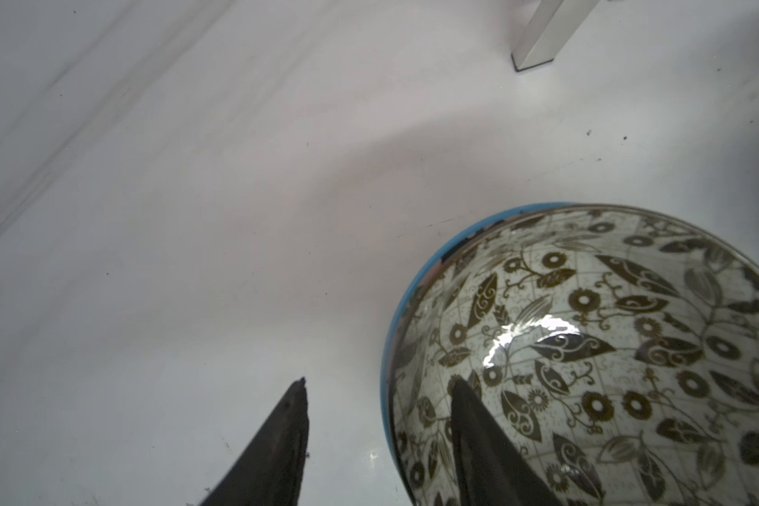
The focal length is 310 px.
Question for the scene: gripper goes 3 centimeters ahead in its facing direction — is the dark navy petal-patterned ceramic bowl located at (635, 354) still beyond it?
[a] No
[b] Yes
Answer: a
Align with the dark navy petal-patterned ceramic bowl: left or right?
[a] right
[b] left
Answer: a
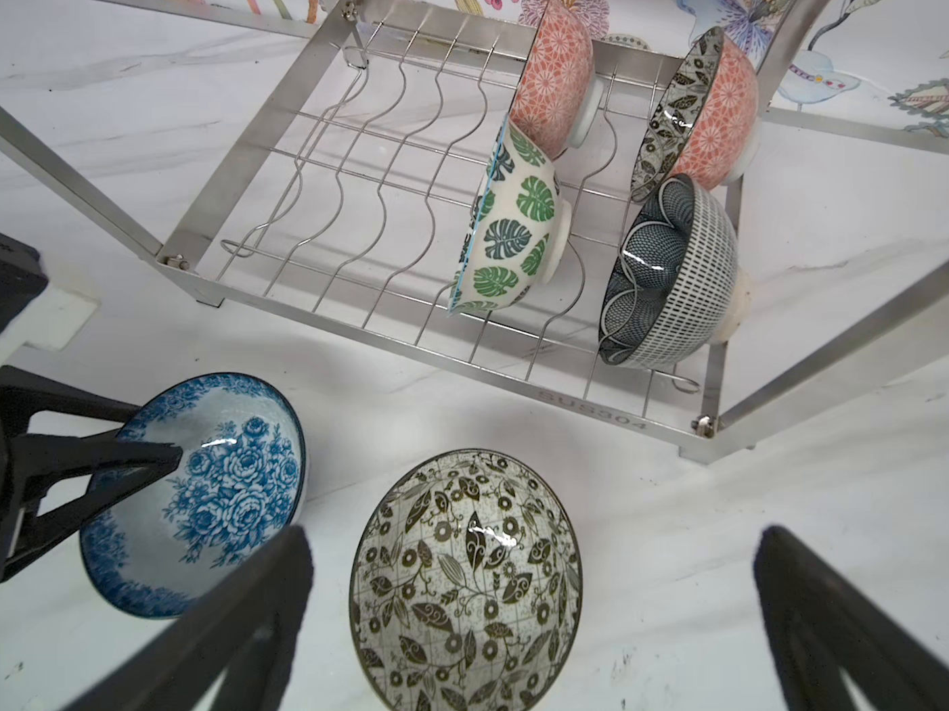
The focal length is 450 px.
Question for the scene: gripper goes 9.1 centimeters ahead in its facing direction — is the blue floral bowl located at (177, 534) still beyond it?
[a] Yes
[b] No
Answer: a
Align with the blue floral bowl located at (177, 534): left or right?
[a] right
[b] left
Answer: b
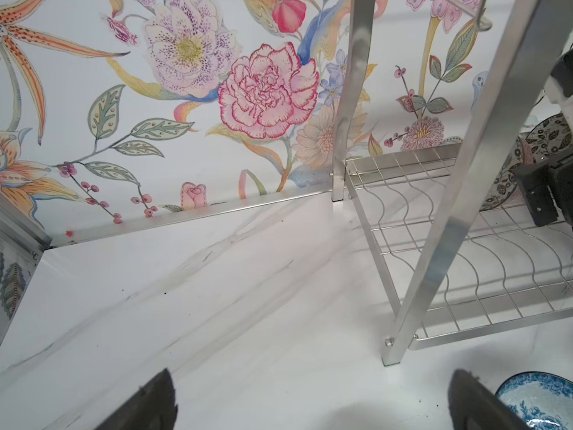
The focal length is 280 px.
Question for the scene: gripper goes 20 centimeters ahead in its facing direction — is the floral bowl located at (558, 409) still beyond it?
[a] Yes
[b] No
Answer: b
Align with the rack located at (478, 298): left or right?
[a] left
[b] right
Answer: b
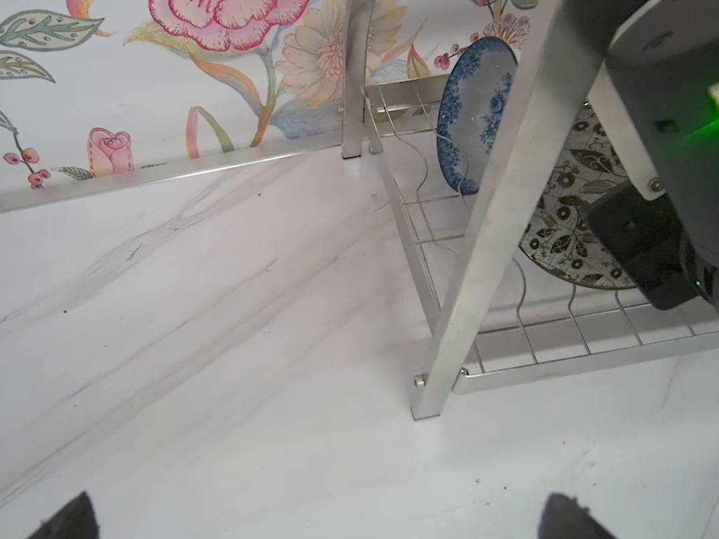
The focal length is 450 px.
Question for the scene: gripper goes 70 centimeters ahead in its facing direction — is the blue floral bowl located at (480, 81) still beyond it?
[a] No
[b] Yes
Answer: a
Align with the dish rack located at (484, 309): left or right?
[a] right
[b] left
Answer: a
